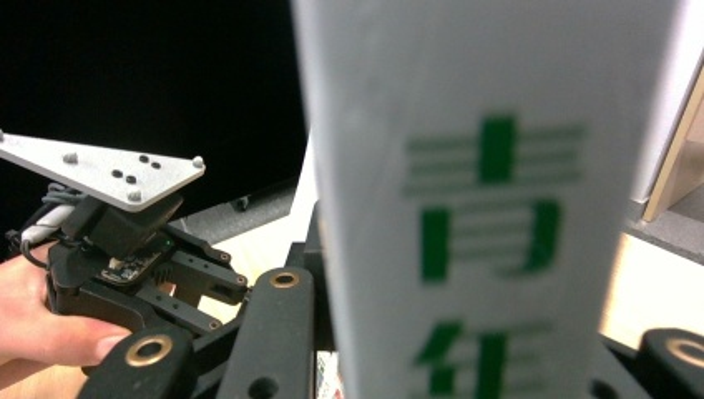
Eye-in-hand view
**Question:** Could you check if the point at (151, 138) is closer to the camera than 65 cm?
**Answer:** No.

**Question:** Could you check if the point at (660, 218) is closer to the camera than 200 cm?
**Answer:** Yes.

**Question:** Could you check if the point at (20, 113) is closer to the camera than 40 cm?
**Answer:** No.

**Question:** Could you check if the point at (103, 107) is closer to the camera than 60 cm?
**Answer:** No.

**Question:** Could you check if the point at (248, 73) is closer to the camera than 84 cm?
**Answer:** No.

